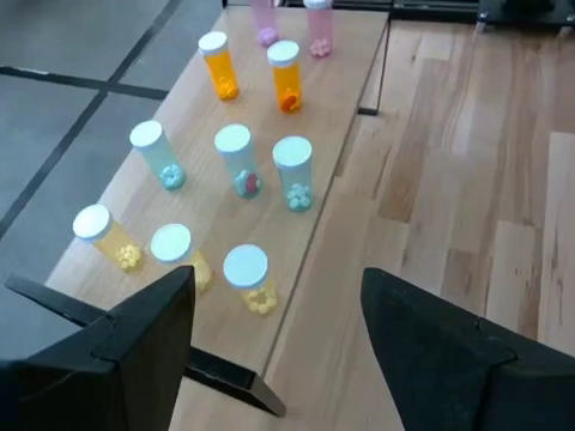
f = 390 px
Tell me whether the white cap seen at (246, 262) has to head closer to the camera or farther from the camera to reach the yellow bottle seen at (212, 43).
farther
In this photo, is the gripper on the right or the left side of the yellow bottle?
right
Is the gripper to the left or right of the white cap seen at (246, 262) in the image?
right
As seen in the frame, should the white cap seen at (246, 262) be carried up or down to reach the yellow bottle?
up
